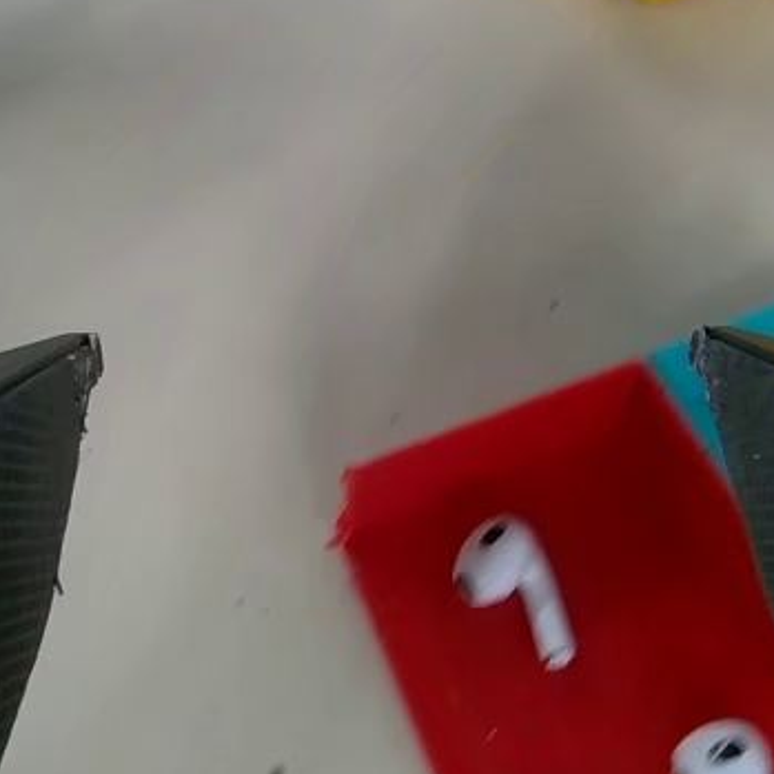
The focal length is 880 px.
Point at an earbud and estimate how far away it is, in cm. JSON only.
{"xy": [502, 564], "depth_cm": 19.2}
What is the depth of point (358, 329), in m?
0.257
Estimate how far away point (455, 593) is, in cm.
20.0
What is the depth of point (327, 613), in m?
0.204
